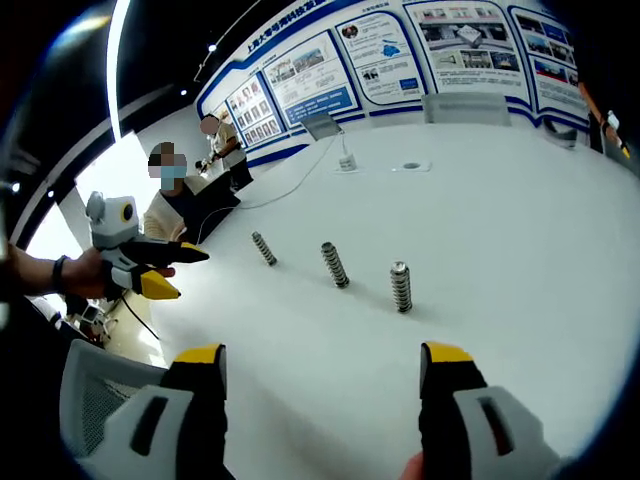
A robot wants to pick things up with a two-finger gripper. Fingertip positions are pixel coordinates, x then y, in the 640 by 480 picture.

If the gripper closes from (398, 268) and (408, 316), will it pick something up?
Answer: Yes

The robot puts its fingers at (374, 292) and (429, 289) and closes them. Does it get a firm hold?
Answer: Yes

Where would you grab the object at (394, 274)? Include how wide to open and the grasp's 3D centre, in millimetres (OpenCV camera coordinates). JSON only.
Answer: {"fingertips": [[390, 302], [411, 280]], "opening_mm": 30, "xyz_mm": [68, 38, 173]}

